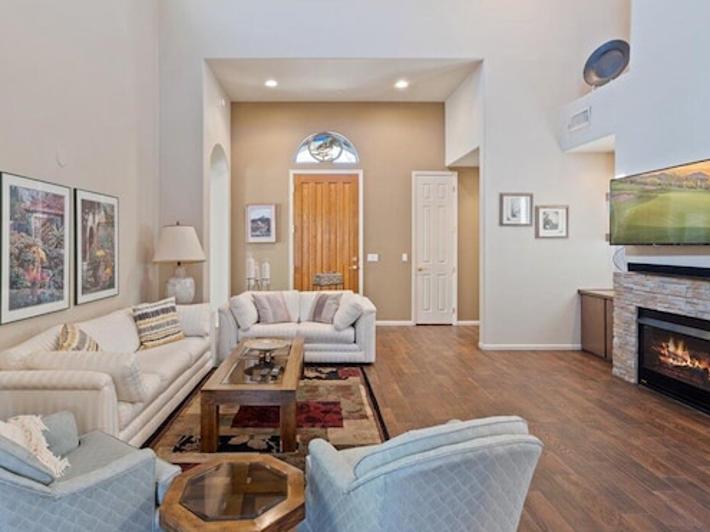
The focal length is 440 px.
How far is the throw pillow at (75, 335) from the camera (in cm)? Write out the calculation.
Edge pixels: (56, 345), (98, 346)
Physical size ~ 29.5 cm
Apparent size = sqrt((98 - 56)**2 + (346 - 345)**2) = 42 px
Depth = focal length * physical size / apparent size = 440 * 29.5 / 42 = 309.0 cm
